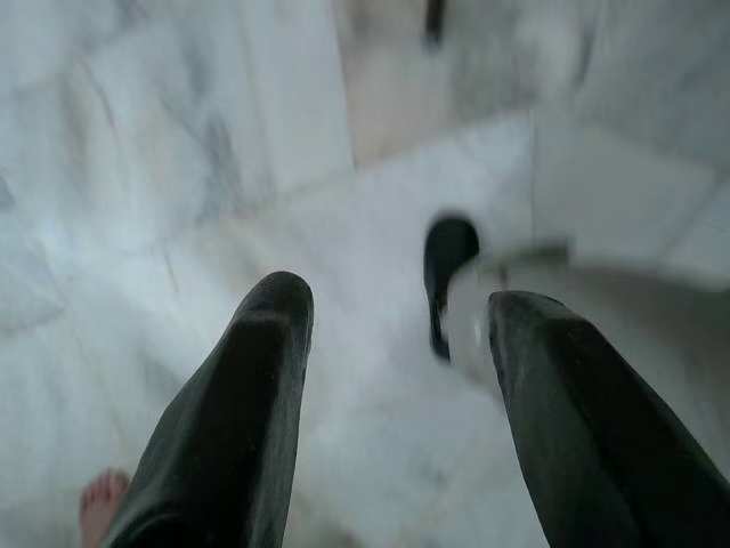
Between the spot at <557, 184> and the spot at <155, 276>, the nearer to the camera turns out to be the spot at <557, 184>.
